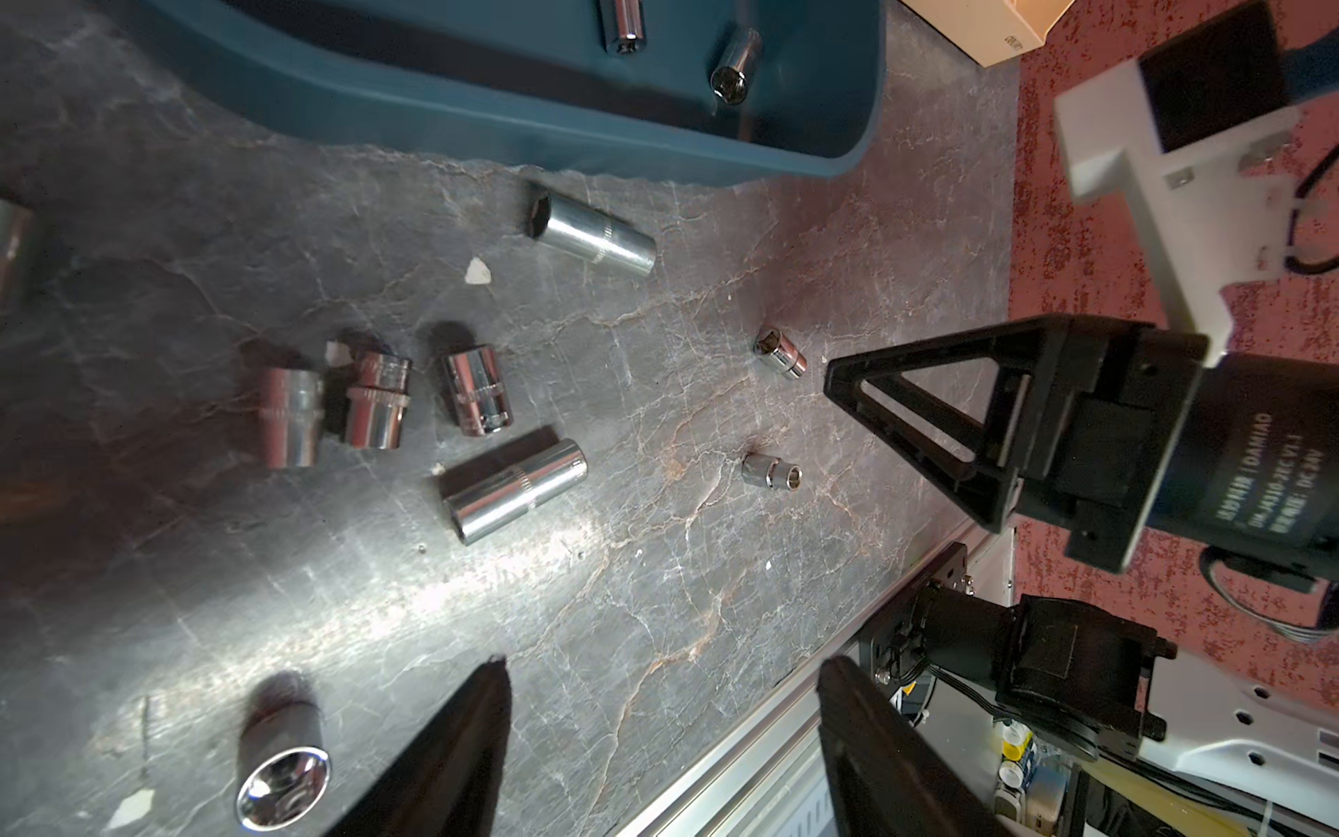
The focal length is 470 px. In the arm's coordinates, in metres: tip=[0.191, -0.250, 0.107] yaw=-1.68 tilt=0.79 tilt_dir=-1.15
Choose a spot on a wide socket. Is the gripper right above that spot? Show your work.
Wide socket: at (284, 768)
Going straight down, the gripper lands at: (484, 545)
Gap right in the image ≈ -0.059 m
Gap up in the image ≈ -0.037 m
Image right, in the arm's axes = (cos(yaw), sin(yaw)) = (cos(-1.68), sin(-1.68)) = (-0.109, -0.994)
Image up, in the arm's axes = (-sin(yaw), cos(yaw)) = (0.994, -0.109)
Move = gap right × image right + gap up × image up = -0.059 × (-0.109, -0.994) + (-0.037) × (0.994, -0.109) = (-0.030, 0.063) m
Target = tip + move = (0.191, -0.250) + (-0.030, 0.063) = (0.161, -0.187) m
Distance to move = √((-0.030)² + 0.063²) = 0.070 m
Lined up (within 0.02 m)? 0.070 ≥ 0.02, so no
